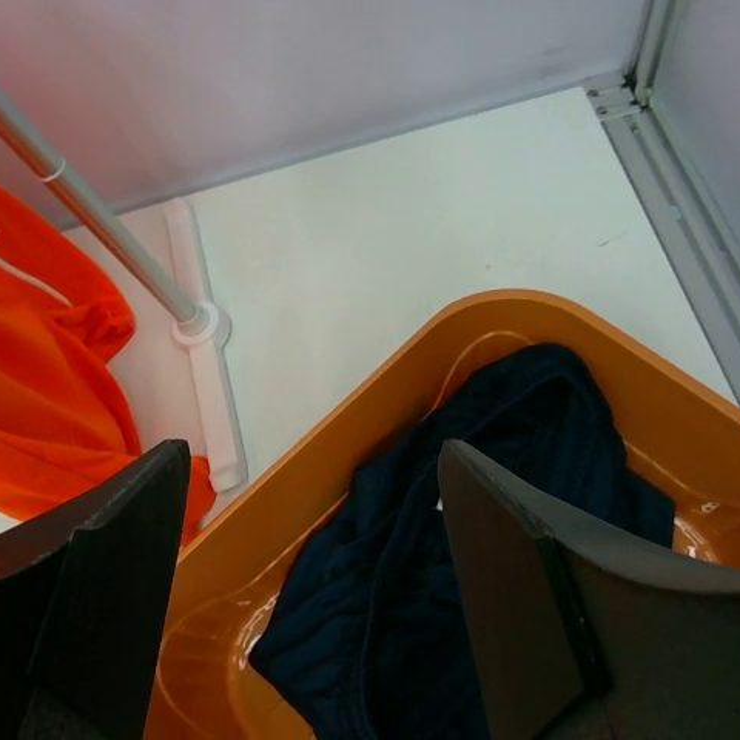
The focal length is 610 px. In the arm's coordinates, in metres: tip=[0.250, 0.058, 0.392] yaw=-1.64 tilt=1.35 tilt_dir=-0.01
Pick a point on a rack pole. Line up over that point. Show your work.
Rack pole: at (51, 170)
Spot straight below the gripper: (430, 600)
Offset right in the picture ≈ -0.224 m
Offset up in the picture ≈ 0.273 m
Picture right, in the arm's axes = (cos(yaw), sin(yaw)) = (cos(-1.64), sin(-1.64)) = (-0.069, -0.998)
Picture up, in the arm's axes = (-sin(yaw), cos(yaw)) = (0.998, -0.069)
Move = offset right × picture right + offset up × picture up = -0.224 × (-0.069, -0.998) + 0.273 × (0.998, -0.069) = (0.288, 0.205) m
Goal = tip + move = (0.250, 0.058) + (0.288, 0.205) = (0.538, 0.263) m
Distance to move = √(0.288² + 0.205²) = 0.354 m
Lined up already (within 0.02 m)? 0.354 ≥ 0.02, so no
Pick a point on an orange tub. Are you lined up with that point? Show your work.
Orange tub: at (560, 319)
Spot straight below the gripper: (430, 600)
Offset right in the picture ≈ 0.105 m
Offset up in the picture ≈ 0.161 m
Picture right, in the arm's axes = (cos(yaw), sin(yaw)) = (cos(-1.64), sin(-1.64)) = (-0.069, -0.998)
Picture up, in the arm's axes = (-sin(yaw), cos(yaw)) = (0.998, -0.069)
Move = offset right × picture right + offset up × picture up = 0.105 × (-0.069, -0.998) + 0.161 × (0.998, -0.069) = (0.153, -0.116) m
Goal = tip + move = (0.250, 0.058) + (0.153, -0.116) = (0.403, -0.058) m
Distance to move = √(0.153² + (-0.116)²) = 0.192 m
Lined up (within 0.02 m)? 0.192 ≥ 0.02, so no
